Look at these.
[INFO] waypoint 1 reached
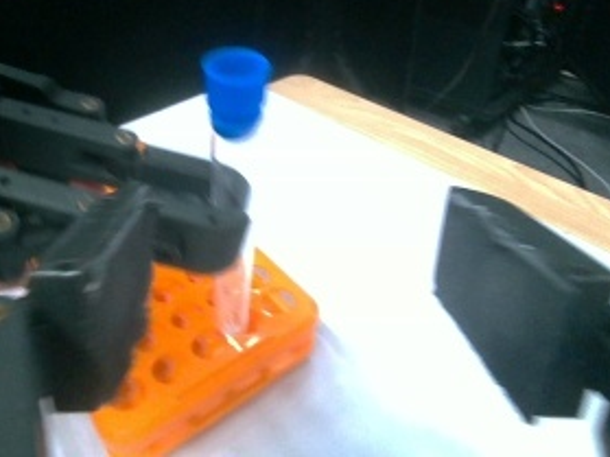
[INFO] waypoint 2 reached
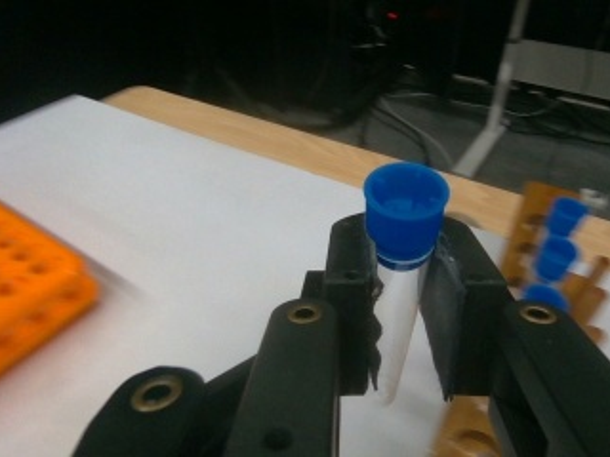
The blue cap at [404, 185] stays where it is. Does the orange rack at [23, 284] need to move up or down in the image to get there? up
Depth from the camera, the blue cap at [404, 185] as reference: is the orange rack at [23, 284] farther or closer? farther
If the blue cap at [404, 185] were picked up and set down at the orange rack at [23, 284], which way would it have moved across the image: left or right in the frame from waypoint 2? left
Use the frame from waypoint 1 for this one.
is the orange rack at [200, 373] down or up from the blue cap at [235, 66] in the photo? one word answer down
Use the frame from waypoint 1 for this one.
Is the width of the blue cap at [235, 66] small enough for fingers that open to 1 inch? yes
